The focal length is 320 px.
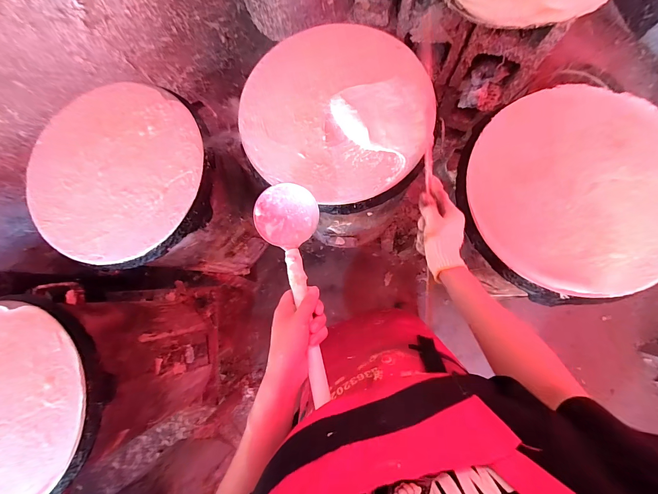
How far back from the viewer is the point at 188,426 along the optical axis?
4.615ft

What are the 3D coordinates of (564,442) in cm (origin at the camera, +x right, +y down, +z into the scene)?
(18.7, 15.4, 25.0)

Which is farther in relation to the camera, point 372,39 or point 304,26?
point 304,26

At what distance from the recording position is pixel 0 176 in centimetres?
120.2

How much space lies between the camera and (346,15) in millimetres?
948

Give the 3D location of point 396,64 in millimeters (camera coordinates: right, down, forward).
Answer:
(133, -357, 619)

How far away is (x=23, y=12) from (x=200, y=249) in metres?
0.81

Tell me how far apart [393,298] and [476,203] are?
2.844ft

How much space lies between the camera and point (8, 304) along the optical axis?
0.60 meters

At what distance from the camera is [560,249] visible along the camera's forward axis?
21.33 inches

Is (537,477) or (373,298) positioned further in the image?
(373,298)

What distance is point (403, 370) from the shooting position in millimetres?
448

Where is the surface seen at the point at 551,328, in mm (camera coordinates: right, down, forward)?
(989, 363, 1403)

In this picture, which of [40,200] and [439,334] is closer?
[40,200]

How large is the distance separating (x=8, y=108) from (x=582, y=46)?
7.299ft

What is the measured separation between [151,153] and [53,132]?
0.833 feet

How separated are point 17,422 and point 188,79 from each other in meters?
1.26

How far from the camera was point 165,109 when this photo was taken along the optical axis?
0.66 metres

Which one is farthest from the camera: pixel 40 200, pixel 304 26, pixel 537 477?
pixel 304 26

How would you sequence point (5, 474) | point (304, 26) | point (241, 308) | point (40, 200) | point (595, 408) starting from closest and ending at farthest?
point (595, 408) < point (5, 474) < point (40, 200) < point (304, 26) < point (241, 308)

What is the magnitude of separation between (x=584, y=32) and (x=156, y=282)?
2.26m

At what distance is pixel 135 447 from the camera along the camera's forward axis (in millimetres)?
1381

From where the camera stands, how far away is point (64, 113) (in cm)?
68.8
